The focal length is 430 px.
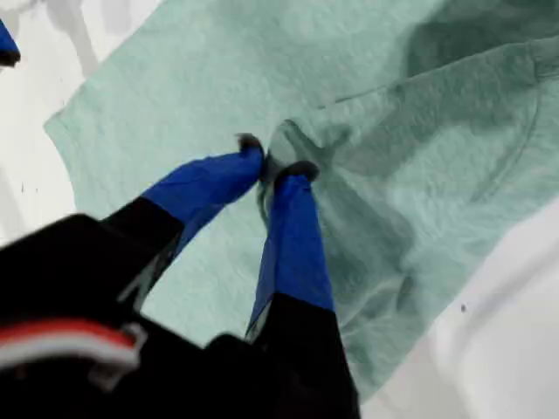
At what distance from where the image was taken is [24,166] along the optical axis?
0.405 meters

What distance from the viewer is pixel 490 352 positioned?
207mm

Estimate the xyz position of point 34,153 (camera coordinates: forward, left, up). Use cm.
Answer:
(39.5, 22.1, 5.1)

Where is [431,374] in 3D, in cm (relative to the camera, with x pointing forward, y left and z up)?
(22.4, -8.0, -8.6)

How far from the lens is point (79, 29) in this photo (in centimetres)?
33.8

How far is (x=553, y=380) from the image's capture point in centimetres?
19.4

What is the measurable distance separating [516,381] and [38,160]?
0.399m

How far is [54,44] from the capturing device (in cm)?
35.6

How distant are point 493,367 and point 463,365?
0.54 inches

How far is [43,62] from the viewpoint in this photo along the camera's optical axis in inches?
14.47

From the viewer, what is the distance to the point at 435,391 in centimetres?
22.4

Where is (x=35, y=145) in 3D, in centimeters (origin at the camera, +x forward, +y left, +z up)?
(39.3, 21.9, 5.8)

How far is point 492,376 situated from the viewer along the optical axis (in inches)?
8.21

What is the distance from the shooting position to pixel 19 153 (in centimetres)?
40.7
